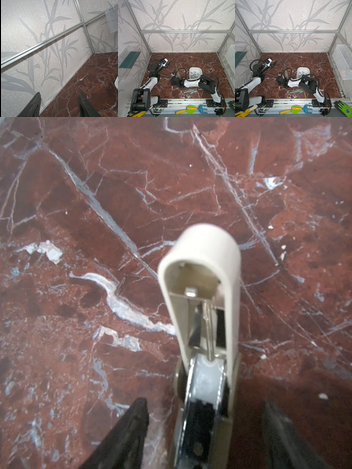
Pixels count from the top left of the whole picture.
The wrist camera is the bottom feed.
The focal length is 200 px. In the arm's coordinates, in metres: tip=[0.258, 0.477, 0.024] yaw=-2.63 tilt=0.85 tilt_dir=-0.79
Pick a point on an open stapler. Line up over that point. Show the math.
Open stapler: at (198, 248)
Spot straight below the gripper: (198, 407)
Gap right in the image ≈ 0.017 m
Gap up in the image ≈ 0.043 m
Image right, in the arm's axes = (cos(yaw), sin(yaw)) = (cos(-2.63), sin(-2.63)) = (-0.872, -0.490)
Image up, in the arm's axes = (-sin(yaw), cos(yaw)) = (0.490, -0.872)
Move = gap right × image right + gap up × image up = 0.017 × (-0.872, -0.490) + 0.043 × (0.490, -0.872) = (0.006, -0.046) m
Goal = tip + move = (0.258, 0.477) + (0.006, -0.046) = (0.264, 0.431) m
Length of the move = √(0.006² + (-0.046)²) = 0.046 m
Lined up already (within 0.02 m)? 0.046 ≥ 0.02, so no
